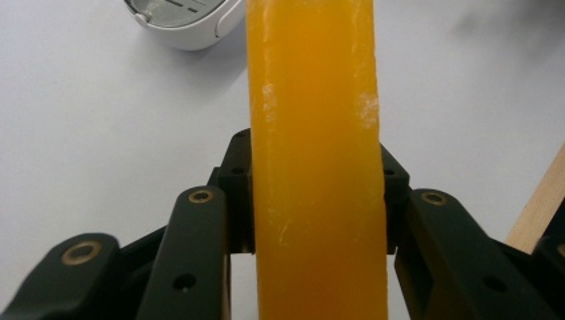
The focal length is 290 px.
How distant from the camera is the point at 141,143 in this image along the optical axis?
0.722 ft

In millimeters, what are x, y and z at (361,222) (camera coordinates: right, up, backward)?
(20, -16, -74)

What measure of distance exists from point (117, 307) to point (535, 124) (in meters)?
0.301

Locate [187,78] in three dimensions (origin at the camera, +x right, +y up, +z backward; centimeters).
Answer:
(-7.8, 6.7, -23.5)

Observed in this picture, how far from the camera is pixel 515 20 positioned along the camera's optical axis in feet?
0.838

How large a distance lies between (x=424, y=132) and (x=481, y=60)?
87 millimetres

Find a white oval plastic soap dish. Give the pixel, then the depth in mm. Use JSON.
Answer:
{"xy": [183, 23], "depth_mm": 190}

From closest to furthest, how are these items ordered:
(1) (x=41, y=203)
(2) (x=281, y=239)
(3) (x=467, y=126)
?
(2) (x=281, y=239), (1) (x=41, y=203), (3) (x=467, y=126)

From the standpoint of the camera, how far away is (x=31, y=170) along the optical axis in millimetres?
212

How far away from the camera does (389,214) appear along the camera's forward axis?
8.3 centimetres

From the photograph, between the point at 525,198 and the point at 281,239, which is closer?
the point at 281,239

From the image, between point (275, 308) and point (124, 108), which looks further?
point (124, 108)

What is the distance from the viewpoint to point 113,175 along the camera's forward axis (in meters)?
0.213

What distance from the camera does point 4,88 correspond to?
22.7cm

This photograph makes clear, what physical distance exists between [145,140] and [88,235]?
17.3 centimetres

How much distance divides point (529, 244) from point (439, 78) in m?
0.142

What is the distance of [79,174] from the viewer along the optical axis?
21.3cm

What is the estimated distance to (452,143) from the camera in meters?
0.227
